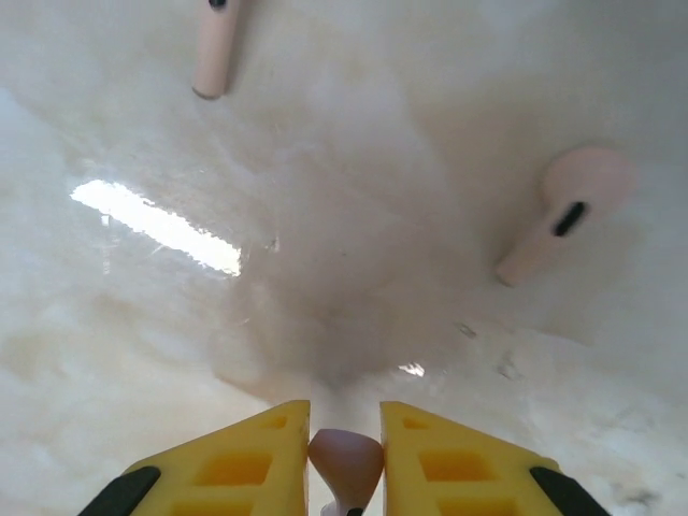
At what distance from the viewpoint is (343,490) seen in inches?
3.26

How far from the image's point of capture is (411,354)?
0.341ft

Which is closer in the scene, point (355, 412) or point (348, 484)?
point (348, 484)

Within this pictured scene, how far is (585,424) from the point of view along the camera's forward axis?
0.111 m

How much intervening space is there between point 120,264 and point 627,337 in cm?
12.2

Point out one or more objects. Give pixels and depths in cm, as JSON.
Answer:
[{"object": "pale marbled table", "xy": [355, 270], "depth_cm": 9.7}]

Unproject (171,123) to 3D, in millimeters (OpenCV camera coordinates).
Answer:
(-35, -29, 86)

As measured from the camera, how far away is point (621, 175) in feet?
0.293

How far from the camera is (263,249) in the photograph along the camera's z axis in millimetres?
95

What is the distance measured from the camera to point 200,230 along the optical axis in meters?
0.094

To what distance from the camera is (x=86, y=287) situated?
9.8 cm

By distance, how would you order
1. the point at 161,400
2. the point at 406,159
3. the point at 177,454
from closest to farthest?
the point at 177,454, the point at 406,159, the point at 161,400

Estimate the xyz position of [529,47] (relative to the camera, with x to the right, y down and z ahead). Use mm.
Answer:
(36, -42, 81)

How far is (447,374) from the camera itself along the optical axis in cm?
10.6

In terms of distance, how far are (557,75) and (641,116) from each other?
20 mm

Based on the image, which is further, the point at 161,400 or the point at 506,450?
the point at 161,400

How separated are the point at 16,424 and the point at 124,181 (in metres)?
0.076

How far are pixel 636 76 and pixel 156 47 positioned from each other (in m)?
0.095
